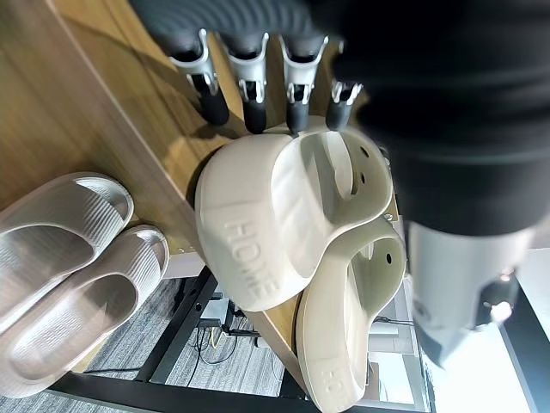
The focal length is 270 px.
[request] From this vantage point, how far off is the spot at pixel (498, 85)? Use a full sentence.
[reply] From the lens, the spot at pixel (498, 85) is about 47 mm away.
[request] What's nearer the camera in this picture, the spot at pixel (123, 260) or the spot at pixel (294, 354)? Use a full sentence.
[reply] Between the spot at pixel (123, 260) and the spot at pixel (294, 354), the lens is nearest to the spot at pixel (294, 354).
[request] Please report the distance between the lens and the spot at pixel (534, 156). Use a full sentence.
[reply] Relative to the camera, the spot at pixel (534, 156) sits at a depth of 52 mm.
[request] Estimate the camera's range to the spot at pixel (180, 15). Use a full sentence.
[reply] Seen from the camera, the spot at pixel (180, 15) lies at a depth of 70 mm.
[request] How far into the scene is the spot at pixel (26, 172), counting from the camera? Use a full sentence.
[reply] From where the picture was taken, the spot at pixel (26, 172) is about 353 mm away.
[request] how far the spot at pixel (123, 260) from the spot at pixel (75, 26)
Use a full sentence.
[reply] The spot at pixel (75, 26) lies at a distance from the spot at pixel (123, 260) of about 334 mm.
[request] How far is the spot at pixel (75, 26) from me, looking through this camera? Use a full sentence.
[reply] The camera is separated from the spot at pixel (75, 26) by 92 mm.
